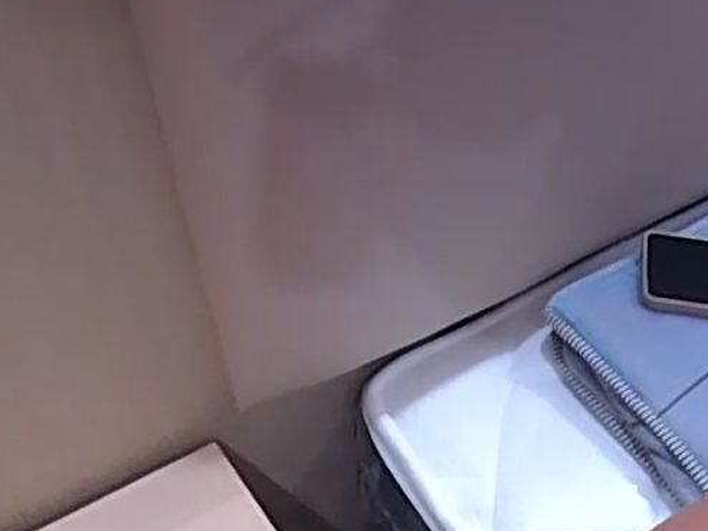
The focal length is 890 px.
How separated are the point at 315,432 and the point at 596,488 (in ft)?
0.71

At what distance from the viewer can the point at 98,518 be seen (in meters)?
0.59

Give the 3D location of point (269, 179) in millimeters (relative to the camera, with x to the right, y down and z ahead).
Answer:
(-41, -45, 508)

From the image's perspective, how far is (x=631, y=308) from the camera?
0.63 m

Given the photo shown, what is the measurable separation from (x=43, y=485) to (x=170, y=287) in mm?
165

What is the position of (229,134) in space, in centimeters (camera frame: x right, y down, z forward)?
(-6.0, -6.6, 49.1)

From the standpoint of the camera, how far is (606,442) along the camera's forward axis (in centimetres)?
58.6

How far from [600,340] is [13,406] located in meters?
0.37

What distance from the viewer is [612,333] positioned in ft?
2.00

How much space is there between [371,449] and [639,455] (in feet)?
0.63

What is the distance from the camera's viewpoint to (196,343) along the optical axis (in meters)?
0.57

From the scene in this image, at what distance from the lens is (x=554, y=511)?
57.0 centimetres

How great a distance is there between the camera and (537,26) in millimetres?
493

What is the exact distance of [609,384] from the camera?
59.3 centimetres

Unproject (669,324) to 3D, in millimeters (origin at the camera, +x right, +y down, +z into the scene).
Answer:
(232, 43, 617)

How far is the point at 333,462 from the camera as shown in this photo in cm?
71.9

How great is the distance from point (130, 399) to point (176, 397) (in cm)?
2.9
